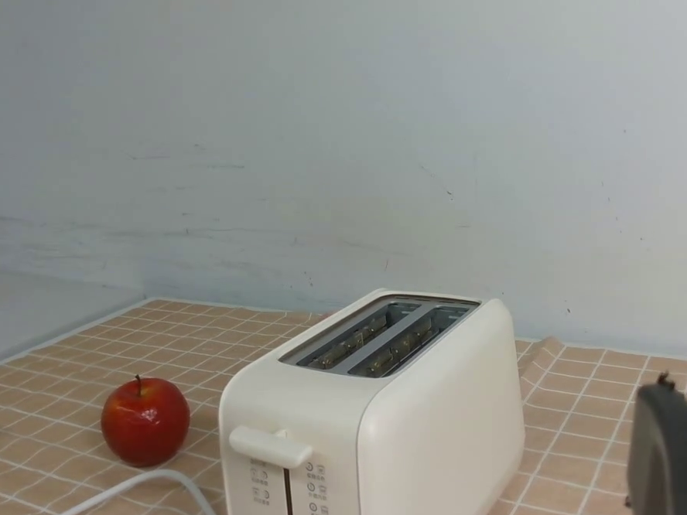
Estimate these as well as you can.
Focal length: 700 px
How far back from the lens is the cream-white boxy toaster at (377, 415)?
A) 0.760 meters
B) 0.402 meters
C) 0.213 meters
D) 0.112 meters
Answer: B)
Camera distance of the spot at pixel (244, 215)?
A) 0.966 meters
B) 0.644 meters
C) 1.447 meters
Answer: A)
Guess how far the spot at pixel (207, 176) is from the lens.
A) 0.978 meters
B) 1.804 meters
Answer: A)
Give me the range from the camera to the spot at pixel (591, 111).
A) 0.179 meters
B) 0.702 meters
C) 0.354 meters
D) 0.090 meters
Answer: B)
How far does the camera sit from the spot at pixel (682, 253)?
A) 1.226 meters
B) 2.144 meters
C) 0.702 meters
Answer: C)
